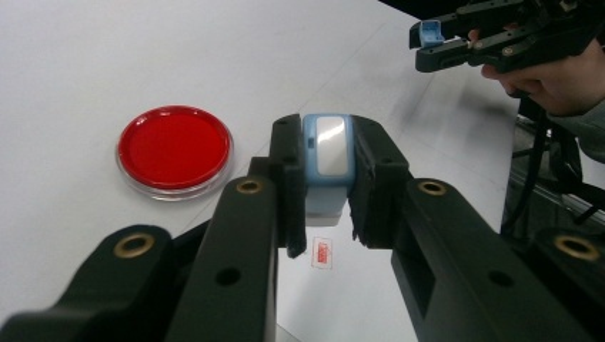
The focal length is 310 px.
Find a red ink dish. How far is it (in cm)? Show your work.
Location: (174, 144)
Edge pixels: (117, 153), (231, 153)
Apparent size = 231 − 117 = 114 px
Physical size ≈ 7.4 cm
Distance from the camera = focal length × physical size / apparent size = 310 × 7.4 / 114 = 20.1 cm
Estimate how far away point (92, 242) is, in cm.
18.2
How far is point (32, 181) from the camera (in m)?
0.195
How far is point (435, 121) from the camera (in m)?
0.321
